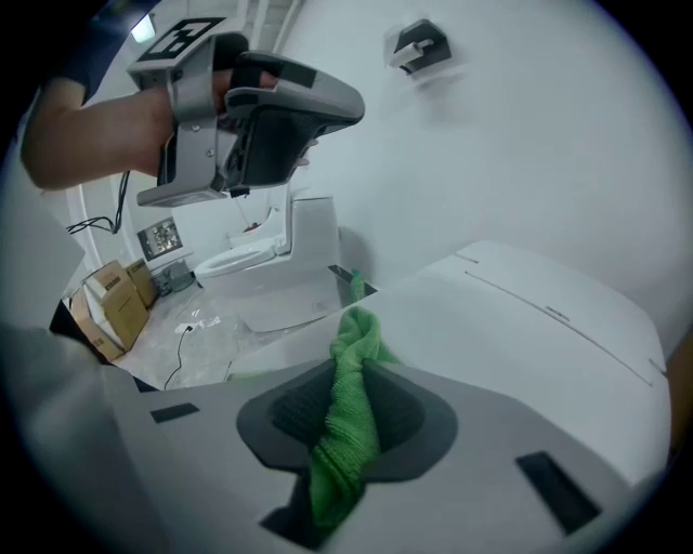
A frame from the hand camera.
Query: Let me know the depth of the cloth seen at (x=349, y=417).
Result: ~0.082 m
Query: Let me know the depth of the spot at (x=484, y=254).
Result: ~0.253 m
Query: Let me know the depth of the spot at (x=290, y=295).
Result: ~0.852 m
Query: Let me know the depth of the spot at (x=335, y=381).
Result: ~0.098 m
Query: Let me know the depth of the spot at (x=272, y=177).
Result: ~0.136 m
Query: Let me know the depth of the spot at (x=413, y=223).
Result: ~0.591 m
